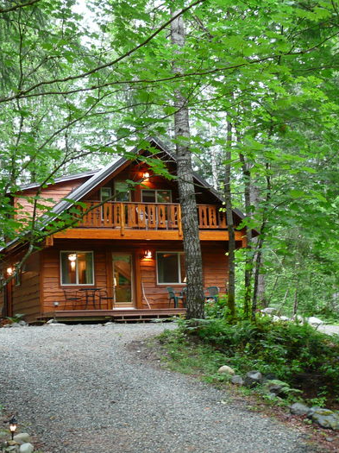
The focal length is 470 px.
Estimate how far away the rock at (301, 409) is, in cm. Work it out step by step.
Endpoints: (289, 407), (309, 411)
Physical size ≈ 24.6 cm
Apparent size = √((309 − 289)² + (411 − 407)²) = 20 px
Distance = focal length × physical size / apparent size = 470 × 24.6 / 20 = 578.1 cm
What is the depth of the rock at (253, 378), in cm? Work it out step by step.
Endpoints: (243, 379), (262, 378)
Physical size ≈ 27.6 cm
Apparent size = √((262 − 243)² + (379 − 378)²) = 19 px
Distance = focal length × physical size / apparent size = 470 × 27.6 / 19 = 682.7 cm
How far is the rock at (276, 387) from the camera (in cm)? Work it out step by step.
Endpoints: (265, 381), (288, 391)
Physical size ≈ 33.8 cm
Apparent size = √((288 − 265)² + (391 − 381)²) = 25 px
Distance = focal length × physical size / apparent size = 470 × 33.8 / 25 = 635.4 cm
